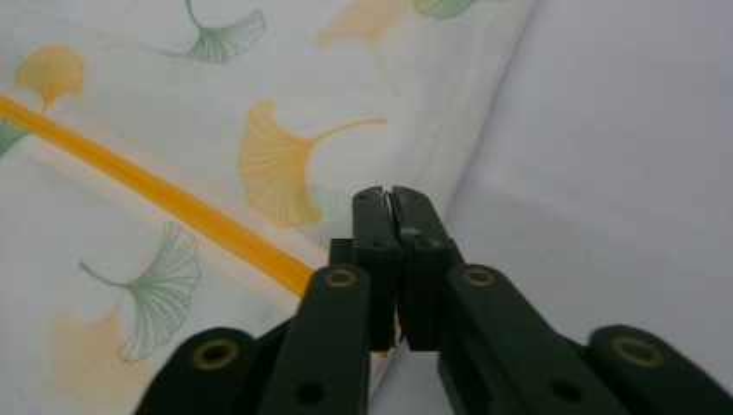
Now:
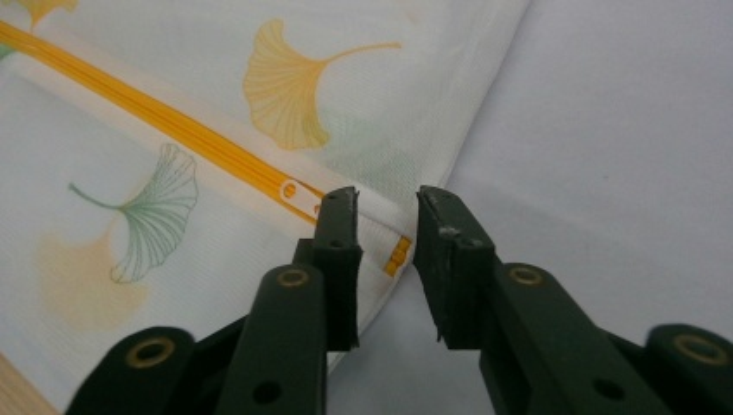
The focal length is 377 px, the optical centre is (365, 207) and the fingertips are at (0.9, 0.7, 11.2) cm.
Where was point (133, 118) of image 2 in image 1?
[138, 197]
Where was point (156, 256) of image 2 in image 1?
[162, 334]
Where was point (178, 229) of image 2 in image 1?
[183, 307]
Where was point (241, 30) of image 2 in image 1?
[233, 111]
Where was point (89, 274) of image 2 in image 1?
[98, 352]
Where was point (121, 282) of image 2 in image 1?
[129, 361]
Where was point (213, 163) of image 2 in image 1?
[213, 241]
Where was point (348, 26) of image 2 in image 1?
[335, 103]
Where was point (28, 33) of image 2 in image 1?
[41, 115]
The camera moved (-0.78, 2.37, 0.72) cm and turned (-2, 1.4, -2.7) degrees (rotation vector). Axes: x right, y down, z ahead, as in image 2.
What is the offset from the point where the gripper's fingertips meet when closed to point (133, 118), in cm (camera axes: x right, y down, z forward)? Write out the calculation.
In image 1: (138, 197)
Lens distortion: small
Without the rotation = (138, 197) rotated by (2, -1.4, 2.7) degrees = (126, 172)
Parallax in y = 172 − 118 = 54 px
Pixels from centre = 172 − 207 = -35 px
Depth = (focal length × move down − pixels from centre × move ahead) ÷ parallax = (377 × 2.37 − (-35) × 0.72) ÷ 54 = (893.49 − (-25.2)) ÷ 54 = 918.69 ÷ 54 = 17.0 cm
Right of the camera = (x − centre x) × depth ÷ focal length = (133 − 365) × 17.0 ÷ 377 = -10.5 cm
Down from the camera = (y − centre y) × depth ÷ focal length = (118 − 207) × 17.0 ÷ 377 = -4.0 cm
From the fingertips = (right, down, depth) − fingertips = (-10.5, -4.0, 17.0) − (0.9, 0.7, 11.2) = (-11.4, -4.7, 5.8) cm
Between the fingers? no
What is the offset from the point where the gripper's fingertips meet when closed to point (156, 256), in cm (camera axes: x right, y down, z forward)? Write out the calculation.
In image 1: (162, 334)
Lens distortion: small
Without the rotation = (162, 334) rotated by (2, -1.4, 2.7) degrees = (147, 311)
Parallax in y = 311 − 256 = 55 px
Pixels from centre = 311 − 207 = 104 px
Depth = (focal length × move down − pixels from centre × move ahead) ÷ parallax = (377 × 2.37 − 104 × 0.72) ÷ 55 = (893.49 − 74.88) ÷ 55 = 818.61 ÷ 55 = 14.9 cm
Right of the camera = (x − centre x) × depth ÷ focal length = (156 − 365) × 14.9 ÷ 377 = -8.3 cm
Down from the camera = (y − centre y) × depth ÷ focal length = (256 − 207) × 14.9 ÷ 377 = 1.9 cm
From the fingertips = (right, down, depth) − fingertips = (-8.3, 1.9, 14.9) − (0.9, 0.7, 11.2) = (-9.2, 1.2, 3.7) cm
Between the fingers? no
